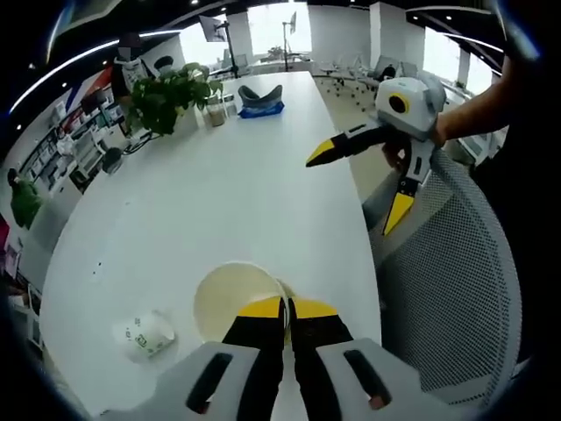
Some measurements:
Prompt: distance camera the cream paper cup at <230, 297>
(in mm) Digits only.
Response: 117

Prompt: distance camera point <344, 311>
(in mm) Digits only.
Response: 215

Prompt: distance camera point <415, 331>
(in mm) Digits only.
Response: 170

Prompt: distance camera point <260, 65>
(in mm) Digits only.
Response: 2486

